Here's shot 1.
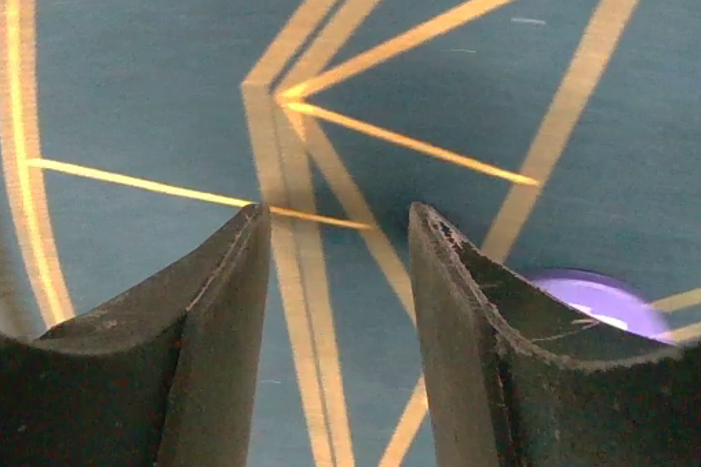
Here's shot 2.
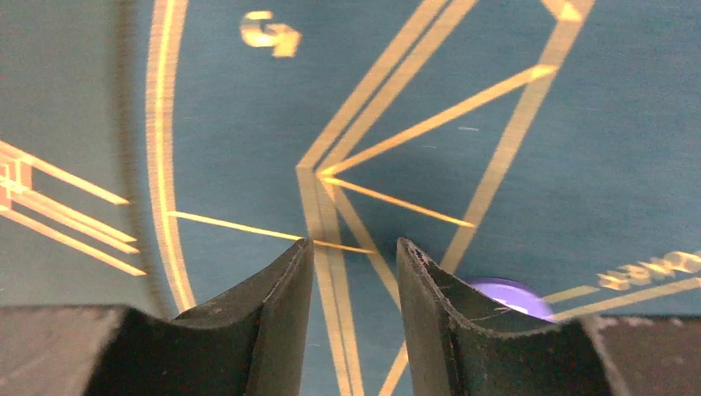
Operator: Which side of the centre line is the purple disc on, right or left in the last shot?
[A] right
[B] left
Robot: A
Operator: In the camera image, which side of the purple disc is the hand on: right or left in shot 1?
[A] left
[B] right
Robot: A
